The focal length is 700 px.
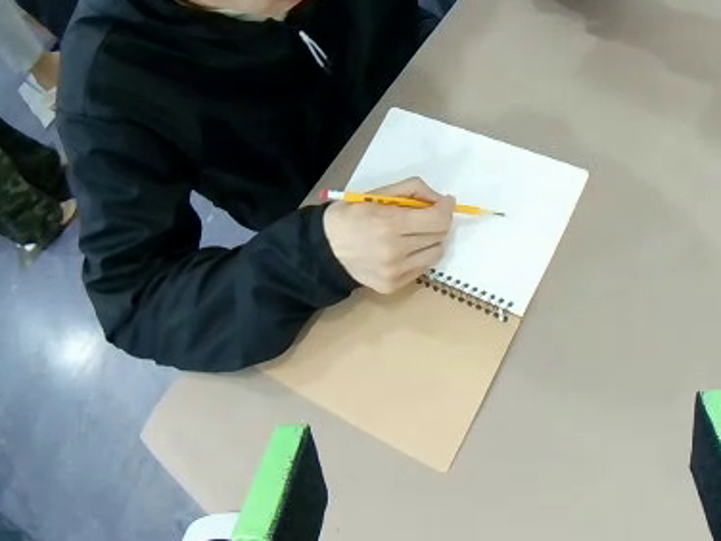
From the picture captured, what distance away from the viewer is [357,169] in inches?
25.87

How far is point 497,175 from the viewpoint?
1.961 ft

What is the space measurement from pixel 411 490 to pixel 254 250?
239 mm

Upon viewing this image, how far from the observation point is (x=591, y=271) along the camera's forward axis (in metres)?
0.541

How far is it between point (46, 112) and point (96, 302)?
188.9cm

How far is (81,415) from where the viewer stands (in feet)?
6.067

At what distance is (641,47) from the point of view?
0.577 metres

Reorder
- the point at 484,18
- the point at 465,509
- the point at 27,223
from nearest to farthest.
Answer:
the point at 465,509, the point at 484,18, the point at 27,223

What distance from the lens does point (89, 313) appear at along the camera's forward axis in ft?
6.375

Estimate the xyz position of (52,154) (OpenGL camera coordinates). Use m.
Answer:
(-0.977, 0.345, -2.023)

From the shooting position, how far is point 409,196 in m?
0.556

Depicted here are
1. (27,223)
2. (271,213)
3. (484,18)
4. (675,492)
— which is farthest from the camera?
(27,223)

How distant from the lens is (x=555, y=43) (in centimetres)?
61.4

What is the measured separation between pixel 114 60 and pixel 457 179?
1.081 ft

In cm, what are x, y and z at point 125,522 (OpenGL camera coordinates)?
(-63.5, -67.2, -170.2)

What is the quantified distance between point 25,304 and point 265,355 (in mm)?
1768

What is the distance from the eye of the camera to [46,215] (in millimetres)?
2000

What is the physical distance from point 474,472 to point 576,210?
23.3cm

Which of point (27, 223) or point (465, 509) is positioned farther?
point (27, 223)

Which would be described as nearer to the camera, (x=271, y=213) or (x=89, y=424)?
(x=271, y=213)

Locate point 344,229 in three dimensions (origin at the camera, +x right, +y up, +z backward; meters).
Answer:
(-0.013, 0.033, -0.553)

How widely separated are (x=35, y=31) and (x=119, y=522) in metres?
1.406

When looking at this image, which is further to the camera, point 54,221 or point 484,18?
point 54,221
